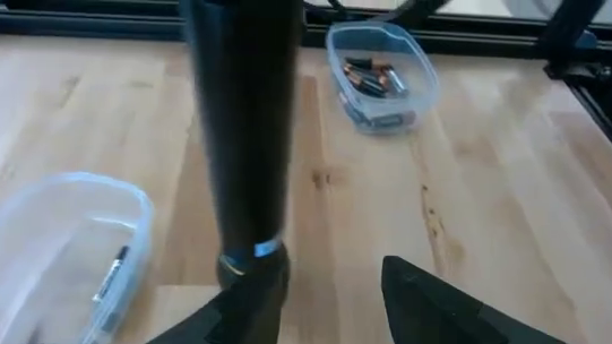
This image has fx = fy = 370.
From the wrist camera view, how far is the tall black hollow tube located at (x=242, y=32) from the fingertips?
The fingertips are 7.3 cm from the tall black hollow tube located at (x=242, y=32).

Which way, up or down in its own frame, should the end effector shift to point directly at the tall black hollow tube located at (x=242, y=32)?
In gripper coordinates, pointing straight at the tall black hollow tube located at (x=242, y=32) requires the gripper to move up.

